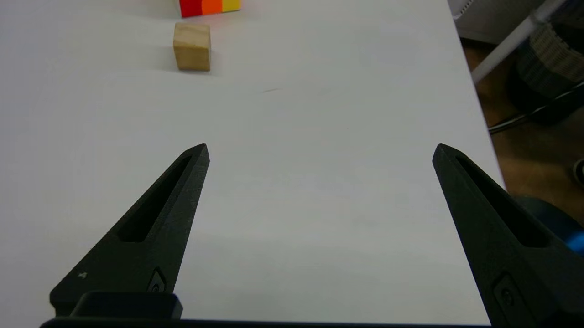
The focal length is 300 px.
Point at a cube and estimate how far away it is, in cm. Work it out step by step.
Pixel: (191, 42)
Endpoints: (191, 70), (192, 24)
Size in the image = √((192 − 191)² + (70 − 24)²) = 46 px
Actual size ≈ 3.7 cm
Depth = focal length × actual size / size in the image = 300 × 3.7 / 46 = 24.1 cm
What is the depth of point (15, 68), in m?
0.22
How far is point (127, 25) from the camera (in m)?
0.26
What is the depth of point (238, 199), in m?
0.21
